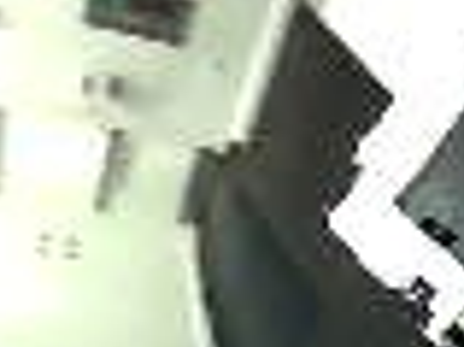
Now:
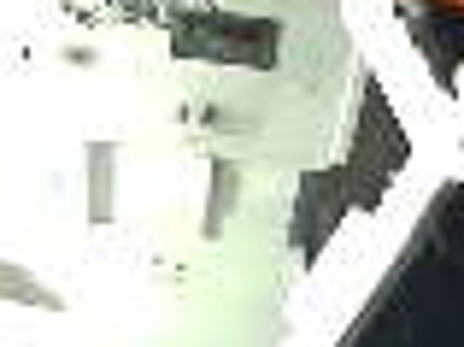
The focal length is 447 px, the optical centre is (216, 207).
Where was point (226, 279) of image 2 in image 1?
[118, 255]
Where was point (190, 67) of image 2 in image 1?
[100, 37]
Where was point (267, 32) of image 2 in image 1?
[181, 8]
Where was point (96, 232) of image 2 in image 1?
out of view
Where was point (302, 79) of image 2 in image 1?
[211, 57]
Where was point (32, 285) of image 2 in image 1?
out of view
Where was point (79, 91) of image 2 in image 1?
out of view
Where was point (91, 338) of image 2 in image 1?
out of view
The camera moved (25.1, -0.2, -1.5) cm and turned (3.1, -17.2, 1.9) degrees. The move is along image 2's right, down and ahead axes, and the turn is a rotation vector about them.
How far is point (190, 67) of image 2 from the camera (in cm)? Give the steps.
Match in image 1: (100, 37)
Lens distortion: too large to triangulate
Estimated depth ≈ 304.8 cm
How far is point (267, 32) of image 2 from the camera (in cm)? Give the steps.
Match in image 1: (181, 8)
Lens distortion: too large to triangulate
Estimated depth ≈ 291.0 cm
